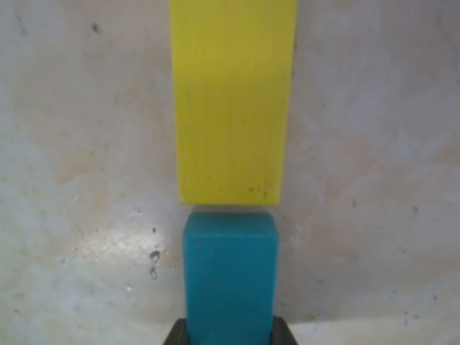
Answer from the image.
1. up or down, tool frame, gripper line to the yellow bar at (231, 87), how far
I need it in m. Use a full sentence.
To line the gripper up with the yellow bar at (231, 87) in its own frame, it must move 0.081 metres up.
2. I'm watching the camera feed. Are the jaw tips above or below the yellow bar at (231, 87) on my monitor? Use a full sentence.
The jaw tips appear below the yellow bar at (231, 87) in the image.
